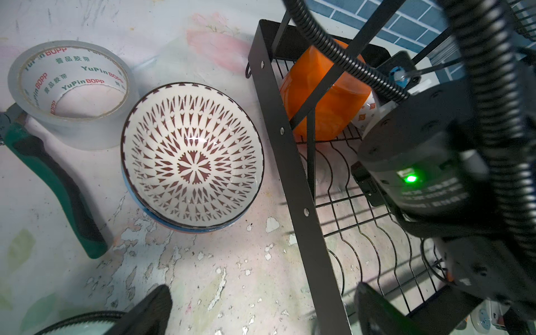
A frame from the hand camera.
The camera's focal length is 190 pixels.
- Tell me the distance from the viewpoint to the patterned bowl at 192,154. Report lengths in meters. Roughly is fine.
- 0.20 meters
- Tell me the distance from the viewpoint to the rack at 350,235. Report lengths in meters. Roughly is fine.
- 0.29 meters
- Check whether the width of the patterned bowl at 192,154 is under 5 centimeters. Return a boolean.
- false
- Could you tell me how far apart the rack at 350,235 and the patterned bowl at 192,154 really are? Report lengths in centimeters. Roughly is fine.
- 25 centimeters
